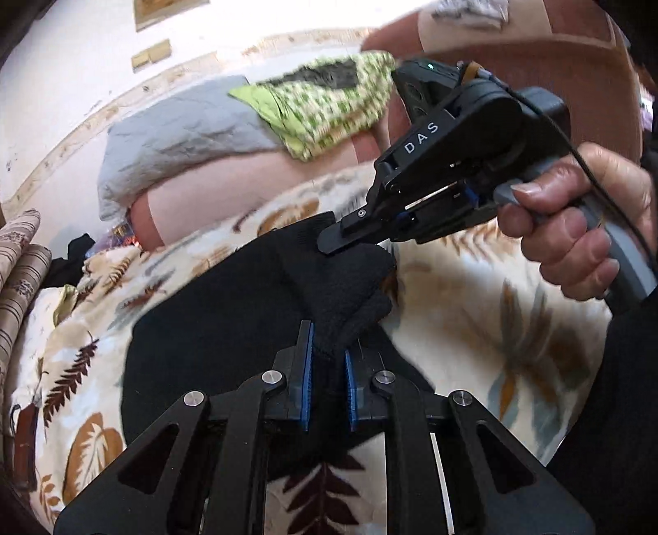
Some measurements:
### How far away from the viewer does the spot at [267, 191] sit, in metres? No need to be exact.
Looks like 0.65 m.

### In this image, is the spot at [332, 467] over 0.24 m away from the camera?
no

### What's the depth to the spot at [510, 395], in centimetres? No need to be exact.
Estimated at 12 cm.

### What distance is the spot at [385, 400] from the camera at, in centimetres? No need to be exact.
It's roughly 7 cm from the lens.

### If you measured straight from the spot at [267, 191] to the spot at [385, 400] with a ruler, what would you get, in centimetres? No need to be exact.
My estimate is 66 cm.

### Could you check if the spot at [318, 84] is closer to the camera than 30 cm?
no

